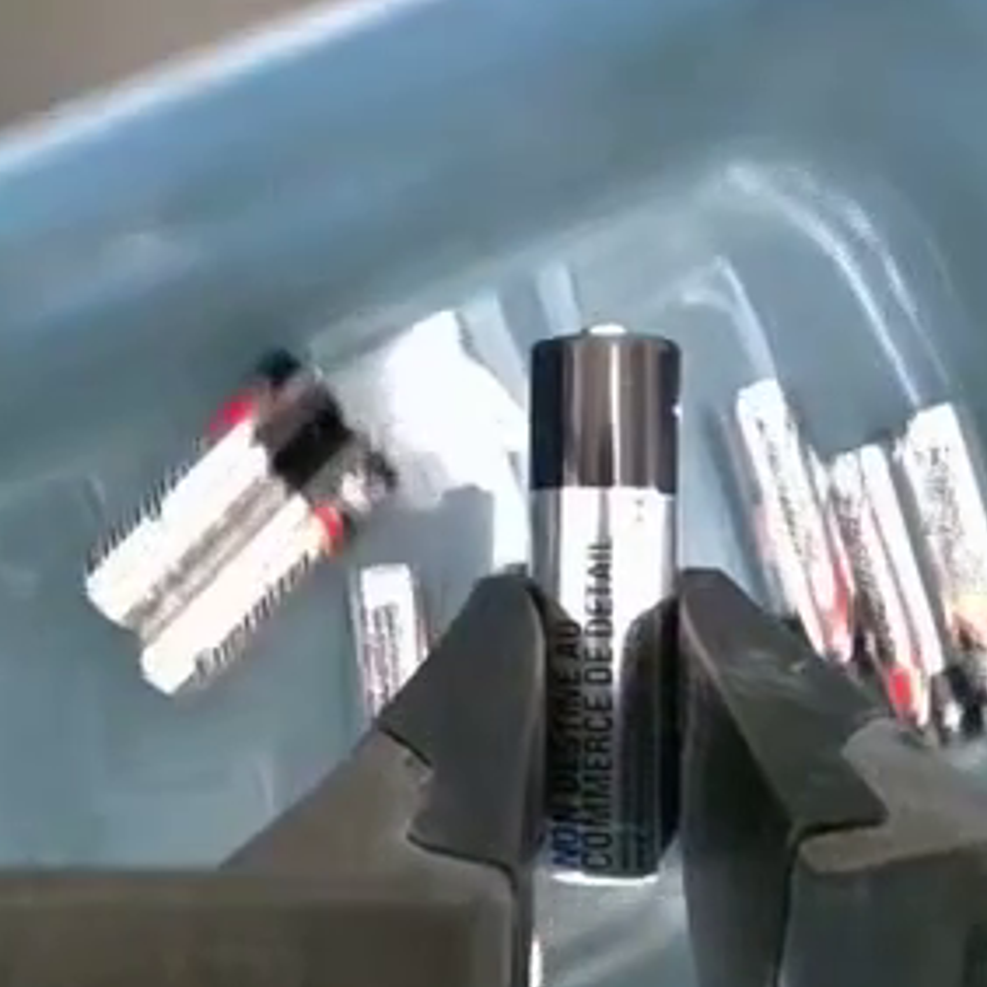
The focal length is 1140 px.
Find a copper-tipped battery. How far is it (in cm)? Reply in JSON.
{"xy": [197, 642], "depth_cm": 18.2}
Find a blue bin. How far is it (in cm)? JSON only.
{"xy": [810, 85], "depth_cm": 18.4}
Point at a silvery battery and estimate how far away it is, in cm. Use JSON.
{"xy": [936, 467], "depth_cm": 19.0}
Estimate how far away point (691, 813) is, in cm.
8.2
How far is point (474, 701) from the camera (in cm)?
7.9
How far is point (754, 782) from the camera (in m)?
0.07
